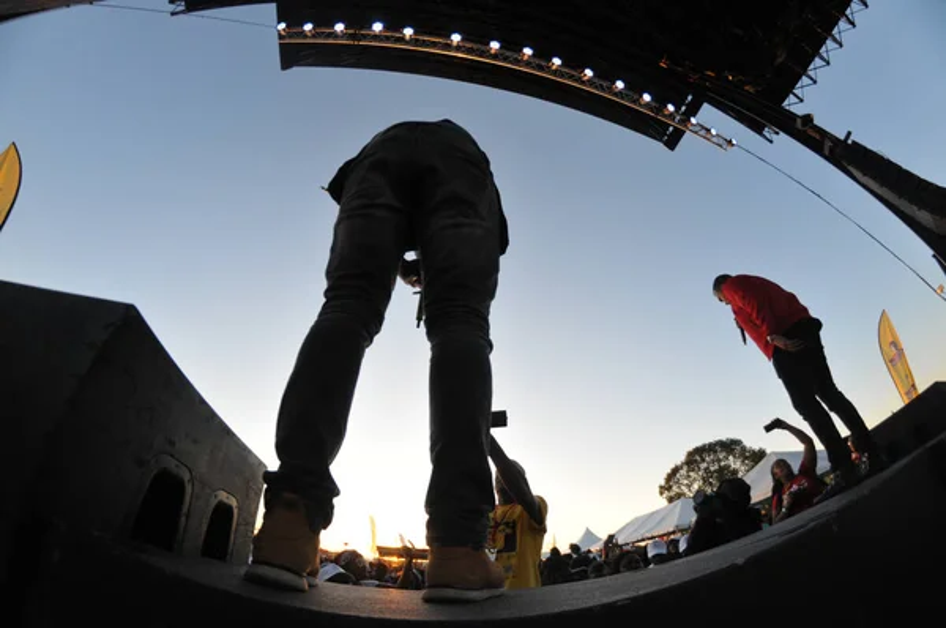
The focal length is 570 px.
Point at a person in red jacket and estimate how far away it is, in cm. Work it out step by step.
Position in the image: (798, 366)
Endpoints: (743, 275), (858, 475)
Size in pixels = sqrt((858 - 743)^2 + (475 - 275)^2) = 231 px
Actual size: about 172.3 cm
Depth = focal length * actual size / size in pixels = 570 * 172.3 / 231 = 425.2 cm
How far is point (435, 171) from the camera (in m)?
2.337
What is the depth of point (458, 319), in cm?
220.5
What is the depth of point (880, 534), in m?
1.644
